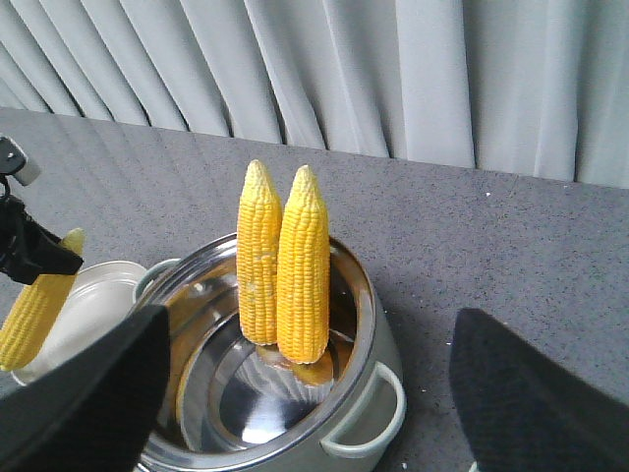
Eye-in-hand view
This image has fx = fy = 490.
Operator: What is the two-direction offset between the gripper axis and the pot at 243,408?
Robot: Left 2.6 inches and down 10.4 inches.
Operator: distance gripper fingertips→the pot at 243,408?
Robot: About 15.2 inches.
